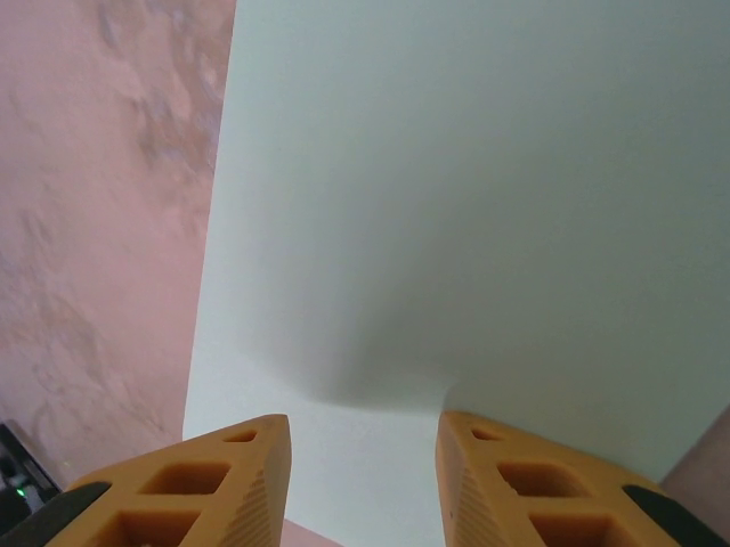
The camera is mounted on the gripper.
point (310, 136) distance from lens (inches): 4
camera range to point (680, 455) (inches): 3
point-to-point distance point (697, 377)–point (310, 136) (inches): 3
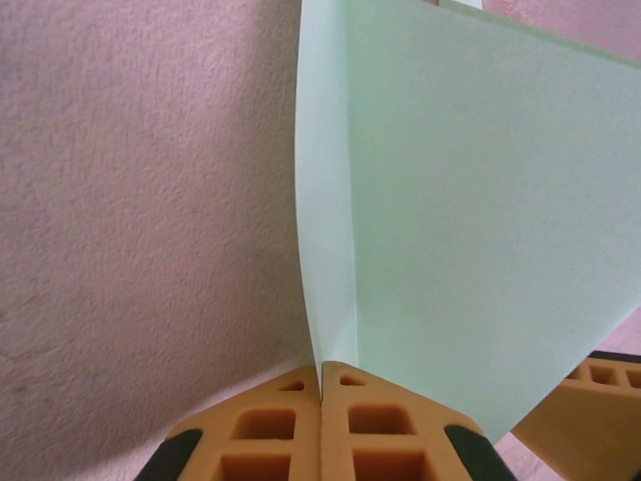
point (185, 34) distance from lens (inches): 3
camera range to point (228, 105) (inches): 3
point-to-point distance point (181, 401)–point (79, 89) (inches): 3
